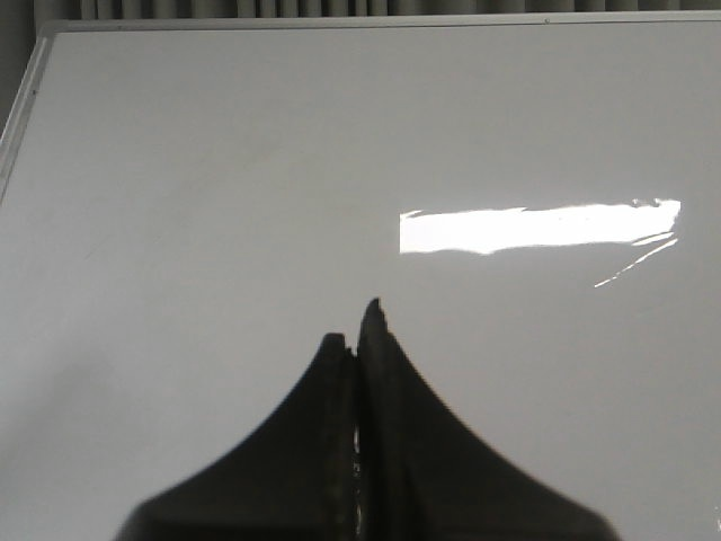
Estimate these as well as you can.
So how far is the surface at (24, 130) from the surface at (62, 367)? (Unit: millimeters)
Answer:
273
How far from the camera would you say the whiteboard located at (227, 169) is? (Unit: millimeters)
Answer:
555
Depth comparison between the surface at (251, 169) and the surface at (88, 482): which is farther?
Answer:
surface at (251, 169)
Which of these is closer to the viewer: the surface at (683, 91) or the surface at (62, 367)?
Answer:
surface at (62, 367)
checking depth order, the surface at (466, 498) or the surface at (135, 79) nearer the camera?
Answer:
surface at (466, 498)
